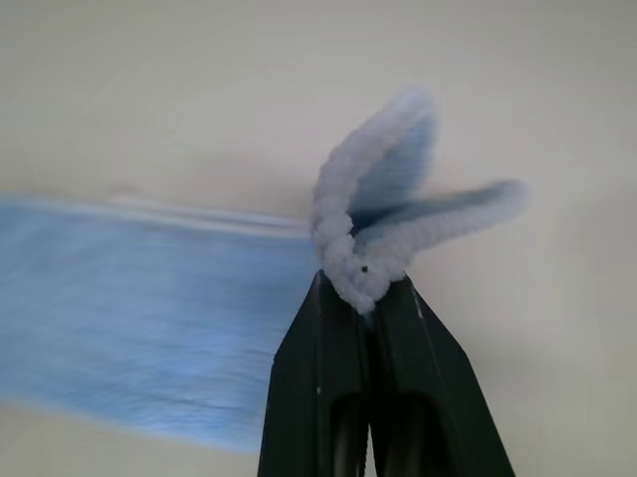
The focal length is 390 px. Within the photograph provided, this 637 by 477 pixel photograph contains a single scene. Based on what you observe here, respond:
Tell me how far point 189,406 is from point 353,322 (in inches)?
5.38

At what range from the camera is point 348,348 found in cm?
6.2

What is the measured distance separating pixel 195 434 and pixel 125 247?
4.39 inches

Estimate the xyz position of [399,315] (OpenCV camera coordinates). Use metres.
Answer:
(0.014, 0.013, 0.066)

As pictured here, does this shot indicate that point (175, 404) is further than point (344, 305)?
Yes

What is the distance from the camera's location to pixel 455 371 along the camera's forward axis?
62 mm

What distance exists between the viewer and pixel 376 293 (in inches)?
2.69

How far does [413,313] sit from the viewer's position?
0.218 ft

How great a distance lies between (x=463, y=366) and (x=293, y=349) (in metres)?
0.03

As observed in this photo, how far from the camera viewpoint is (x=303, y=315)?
0.224 feet

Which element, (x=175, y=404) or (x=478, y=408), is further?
(x=175, y=404)

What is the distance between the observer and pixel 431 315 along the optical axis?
6.8 cm

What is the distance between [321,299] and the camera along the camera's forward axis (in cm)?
6.9

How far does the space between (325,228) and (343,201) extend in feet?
0.06

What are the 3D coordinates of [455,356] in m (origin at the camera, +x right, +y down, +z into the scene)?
(0.023, 0.019, 0.064)

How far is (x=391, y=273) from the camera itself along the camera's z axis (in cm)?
7.2

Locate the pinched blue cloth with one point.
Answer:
(370,230)
